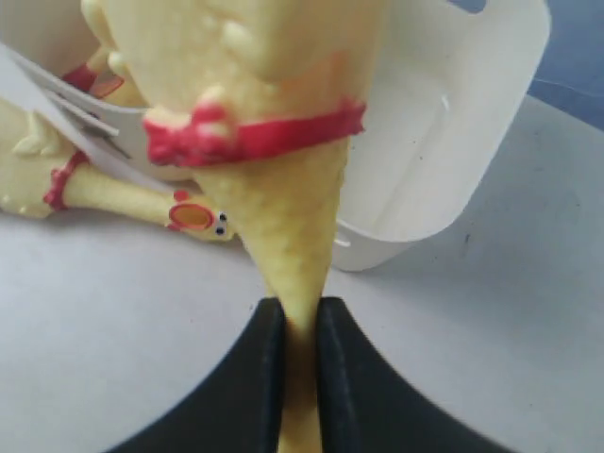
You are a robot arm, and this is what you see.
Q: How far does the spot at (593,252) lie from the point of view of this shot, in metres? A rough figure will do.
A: Its depth is about 0.43 metres.
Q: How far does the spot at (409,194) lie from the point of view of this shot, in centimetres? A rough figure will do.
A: Somewhere near 43 centimetres.
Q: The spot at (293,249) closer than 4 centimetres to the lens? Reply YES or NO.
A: NO
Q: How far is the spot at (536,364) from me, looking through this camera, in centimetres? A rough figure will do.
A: The camera is 40 centimetres from the spot at (536,364).
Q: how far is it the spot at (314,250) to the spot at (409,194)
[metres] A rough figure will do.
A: The distance is about 0.35 metres.
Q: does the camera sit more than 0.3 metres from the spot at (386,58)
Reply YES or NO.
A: YES
